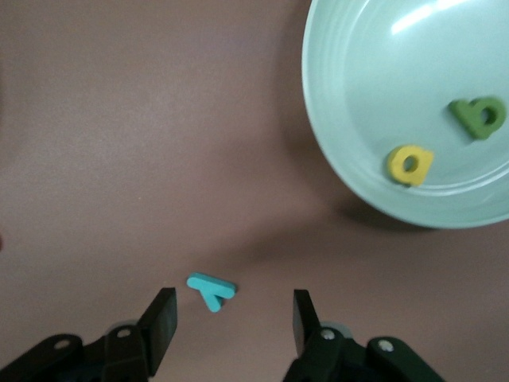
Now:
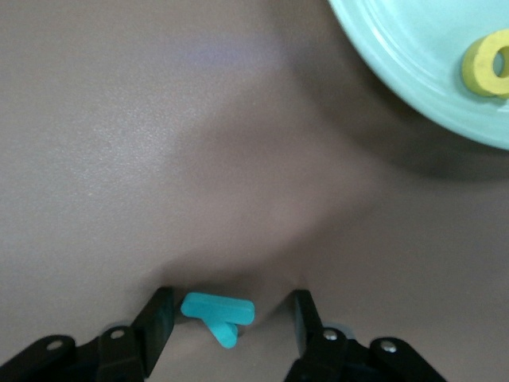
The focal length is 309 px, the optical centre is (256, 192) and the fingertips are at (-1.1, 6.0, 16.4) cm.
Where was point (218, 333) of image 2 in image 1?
[208, 301]
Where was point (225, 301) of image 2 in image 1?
[216, 281]
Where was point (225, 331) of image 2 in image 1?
[213, 301]
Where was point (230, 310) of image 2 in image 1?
[218, 287]
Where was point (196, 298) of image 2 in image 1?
[197, 277]
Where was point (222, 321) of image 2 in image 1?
[212, 294]
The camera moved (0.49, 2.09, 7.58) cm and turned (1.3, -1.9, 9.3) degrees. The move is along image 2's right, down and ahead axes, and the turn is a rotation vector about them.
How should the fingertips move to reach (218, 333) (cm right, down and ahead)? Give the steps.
In image 1: (208, 301)
Lens distortion: small
Corrected for the turn = (208, 301) rotated by (-1.3, 1.9, -9.3) degrees = (237, 314)
Shift in x = 237 - 218 = 19 px
Pixels from centre = 237 - 256 = -19 px
Depth = (focal length × move right - pixels from centre × move ahead) / shift = (309 × 0.49 - (-19) × 7.58) / 19 = (151.41 - (-144.02)) / 19 = 295.43 / 19 = 15.5 cm
Right of the camera = (x - centre x) × depth / focal length = (218 - 256) × 15.5 / 309 = -1.9 cm
Down from the camera = (y - centre y) × depth / focal length = (333 - 192) × 15.5 / 309 = 7.1 cm
Offset = (right, down, depth) - fingertips = (-1.9, 7.1, 15.5) - (-1.1, 6.0, 16.4) = (-0.8, 1.1, -0.9) cm
Would the fingertips close on that exact spot? maybe
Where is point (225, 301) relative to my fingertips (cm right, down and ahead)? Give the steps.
In image 1: (216, 281)
Lens distortion: small
Corrected for the turn = (216, 281) rotated by (-1.3, 1.9, -9.3) degrees = (242, 293)
Shift in x = 242 - 225 = 17 px
Pixels from centre = 242 - 256 = -14 px
Depth = (focal length × move right - pixels from centre × move ahead) / shift = (309 × 0.49 - (-14) × 7.58) / 17 = (151.41 - (-106.12)) / 17 = 257.53 / 17 = 15.1 cm
Right of the camera = (x - centre x) × depth / focal length = (225 - 256) × 15.1 / 309 = -1.5 cm
Down from the camera = (y - centre y) × depth / focal length = (301 - 192) × 15.1 / 309 = 5.3 cm
Offset = (right, down, depth) - fingertips = (-1.5, 5.3, 15.1) - (-1.1, 6.0, 16.4) = (-0.4, -0.7, -1.3) cm
Would the fingertips close on that exact spot? yes
